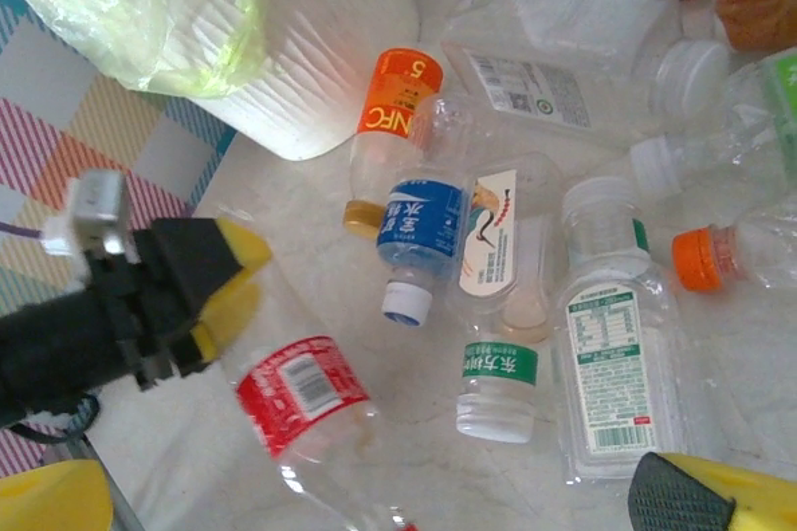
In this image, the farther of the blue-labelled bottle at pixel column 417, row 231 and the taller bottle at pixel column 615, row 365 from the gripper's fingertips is the blue-labelled bottle.
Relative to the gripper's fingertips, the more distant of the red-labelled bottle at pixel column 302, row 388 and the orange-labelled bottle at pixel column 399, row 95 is the orange-labelled bottle.
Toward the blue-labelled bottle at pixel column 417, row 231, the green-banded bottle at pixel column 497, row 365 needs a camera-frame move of 36mm to the left, 77mm up and 57mm forward.
